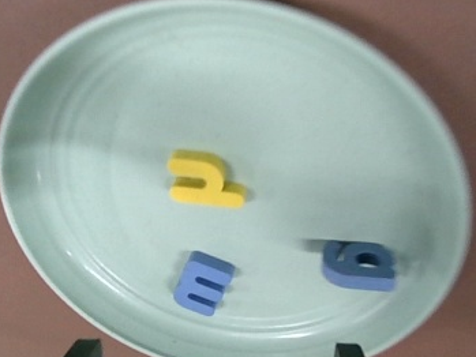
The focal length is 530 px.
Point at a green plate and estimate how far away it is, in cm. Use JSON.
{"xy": [83, 120], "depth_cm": 22.8}
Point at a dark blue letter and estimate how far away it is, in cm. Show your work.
Pixel: (359, 263)
Opposite edges: (323, 263), (395, 268)
Apparent span = √((395 − 323)² + (268 − 263)²) = 72 px
Actual span ≈ 3.2 cm
Depth = focal length × actual span ÷ apparent span = 530 × 3.2 ÷ 72 = 23.6 cm
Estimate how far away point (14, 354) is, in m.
0.351
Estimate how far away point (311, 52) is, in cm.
19.6
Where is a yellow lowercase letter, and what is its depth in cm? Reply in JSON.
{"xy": [203, 180], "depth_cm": 23.7}
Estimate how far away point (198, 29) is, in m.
0.197
